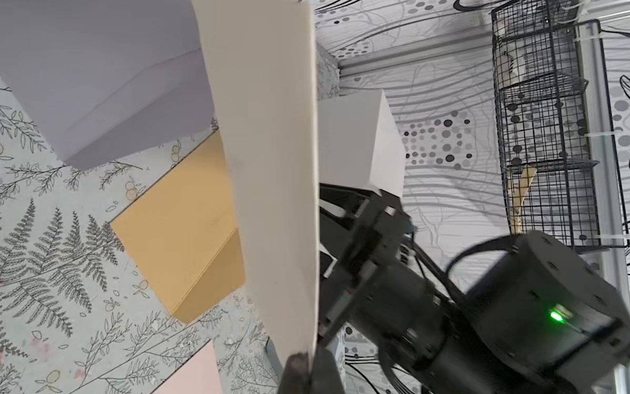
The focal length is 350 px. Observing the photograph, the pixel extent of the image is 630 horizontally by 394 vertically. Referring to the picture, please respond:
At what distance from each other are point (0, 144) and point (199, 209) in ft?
0.617

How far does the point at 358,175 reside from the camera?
47.2cm

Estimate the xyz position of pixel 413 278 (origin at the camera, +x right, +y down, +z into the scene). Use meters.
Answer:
(0.067, 0.051, 0.250)

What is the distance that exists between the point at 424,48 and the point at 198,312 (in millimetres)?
634

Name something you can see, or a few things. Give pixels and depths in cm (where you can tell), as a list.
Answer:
- cream folded letter paper (263, 154)
- lavender-grey envelope (100, 68): 29.4 cm

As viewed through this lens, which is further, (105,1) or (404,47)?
(404,47)

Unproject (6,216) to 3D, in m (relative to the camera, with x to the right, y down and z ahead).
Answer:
(-0.212, 0.012, 0.238)

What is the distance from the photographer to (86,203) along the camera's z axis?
285 mm

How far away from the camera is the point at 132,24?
31.9 cm

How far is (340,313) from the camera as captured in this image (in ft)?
0.791

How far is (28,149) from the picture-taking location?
249 millimetres

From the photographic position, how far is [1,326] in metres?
0.238

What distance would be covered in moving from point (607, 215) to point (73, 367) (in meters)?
0.715

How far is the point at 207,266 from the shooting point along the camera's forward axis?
1.326ft

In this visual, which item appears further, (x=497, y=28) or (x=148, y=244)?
(x=497, y=28)

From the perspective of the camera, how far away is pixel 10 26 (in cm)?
23.6

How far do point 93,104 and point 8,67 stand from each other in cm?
6.1

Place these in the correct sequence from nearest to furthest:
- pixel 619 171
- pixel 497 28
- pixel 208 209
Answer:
pixel 208 209, pixel 497 28, pixel 619 171
